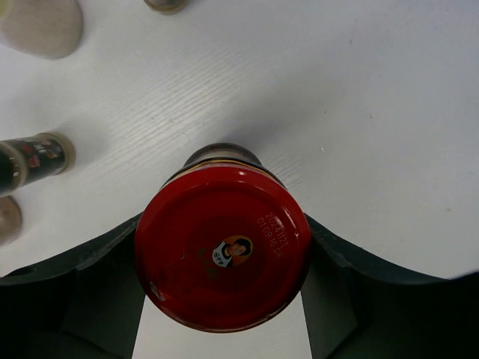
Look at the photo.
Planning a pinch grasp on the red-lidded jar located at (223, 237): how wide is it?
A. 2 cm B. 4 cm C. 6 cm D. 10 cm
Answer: C.
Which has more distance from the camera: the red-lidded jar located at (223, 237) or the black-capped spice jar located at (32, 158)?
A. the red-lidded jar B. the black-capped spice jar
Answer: B.
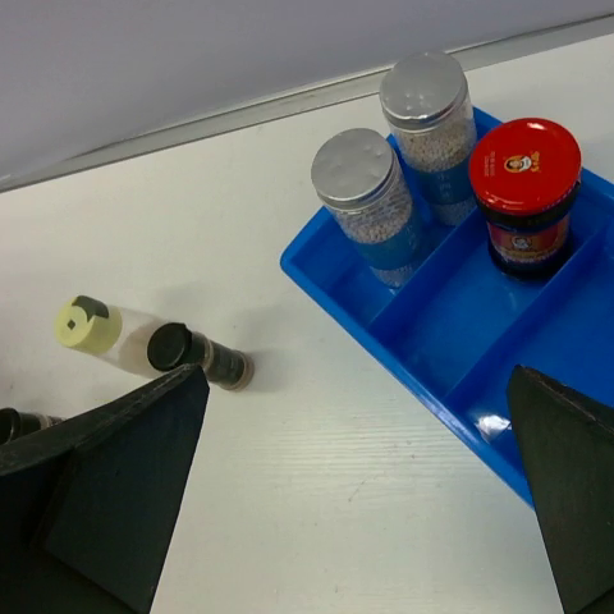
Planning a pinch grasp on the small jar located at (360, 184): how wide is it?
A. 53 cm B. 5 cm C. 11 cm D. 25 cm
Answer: B.
